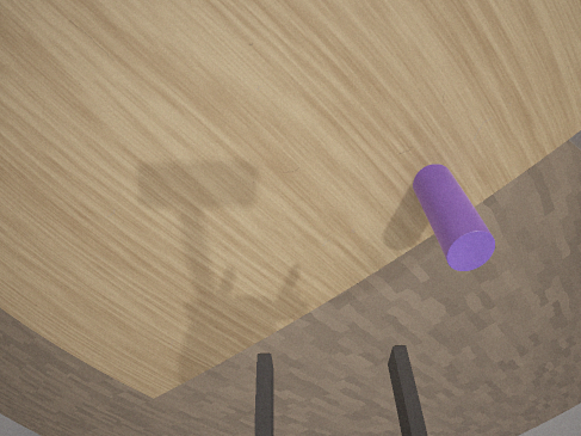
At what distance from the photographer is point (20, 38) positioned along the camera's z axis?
0.551 ft

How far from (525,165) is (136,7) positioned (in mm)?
251

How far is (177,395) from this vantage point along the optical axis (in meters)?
2.219

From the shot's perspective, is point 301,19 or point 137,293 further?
point 137,293

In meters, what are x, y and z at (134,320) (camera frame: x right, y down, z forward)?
(-0.137, 0.088, 0.307)

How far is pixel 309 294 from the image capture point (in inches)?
11.22

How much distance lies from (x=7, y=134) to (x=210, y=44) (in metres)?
0.152

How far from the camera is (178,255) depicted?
0.262m

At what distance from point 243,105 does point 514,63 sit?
6.14 inches

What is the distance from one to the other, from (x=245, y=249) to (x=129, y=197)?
0.280 ft

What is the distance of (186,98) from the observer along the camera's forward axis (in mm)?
197

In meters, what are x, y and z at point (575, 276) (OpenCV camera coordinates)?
(1.513, 0.304, 1.619)

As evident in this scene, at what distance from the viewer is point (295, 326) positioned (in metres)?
1.770

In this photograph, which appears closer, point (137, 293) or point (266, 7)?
point (266, 7)

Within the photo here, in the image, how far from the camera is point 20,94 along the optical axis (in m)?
0.188

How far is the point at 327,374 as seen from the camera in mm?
2036

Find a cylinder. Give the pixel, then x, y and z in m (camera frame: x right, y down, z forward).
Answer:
(453,219), at (0.081, 0.000, 0.177)
